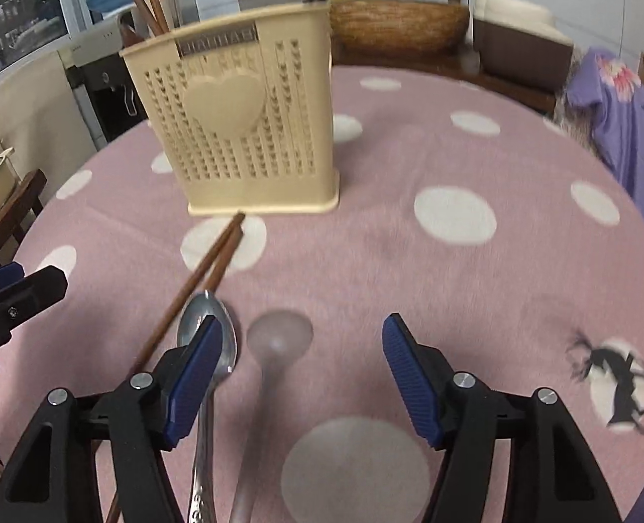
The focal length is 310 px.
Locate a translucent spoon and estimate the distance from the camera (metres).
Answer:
[279, 333], 0.177 metres

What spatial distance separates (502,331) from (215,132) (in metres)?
0.228

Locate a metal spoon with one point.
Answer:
[227,340]

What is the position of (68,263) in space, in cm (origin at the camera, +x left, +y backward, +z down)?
(24.9, -22.9, 0.7)

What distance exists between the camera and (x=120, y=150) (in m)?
0.383

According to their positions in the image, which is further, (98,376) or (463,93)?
(463,93)

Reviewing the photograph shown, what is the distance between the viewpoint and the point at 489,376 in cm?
14.6

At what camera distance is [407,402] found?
9.0 centimetres

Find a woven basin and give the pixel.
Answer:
(397, 24)

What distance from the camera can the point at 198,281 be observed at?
0.205 meters

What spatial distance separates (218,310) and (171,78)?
154 mm

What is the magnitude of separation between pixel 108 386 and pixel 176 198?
0.624 feet

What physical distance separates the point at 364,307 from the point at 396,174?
144 mm

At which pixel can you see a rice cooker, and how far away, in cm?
[518,36], 37.1 cm

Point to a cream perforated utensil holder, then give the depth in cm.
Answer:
(241, 117), 18.1 cm

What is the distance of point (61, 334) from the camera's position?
177 mm

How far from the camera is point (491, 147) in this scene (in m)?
0.298

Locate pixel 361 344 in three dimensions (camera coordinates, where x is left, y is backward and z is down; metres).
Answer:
(-0.022, -0.169, 0.046)

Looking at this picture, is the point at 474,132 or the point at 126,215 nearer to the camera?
the point at 126,215

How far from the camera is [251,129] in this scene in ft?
0.620

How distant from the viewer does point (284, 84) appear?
0.163 m

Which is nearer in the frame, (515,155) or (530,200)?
(530,200)
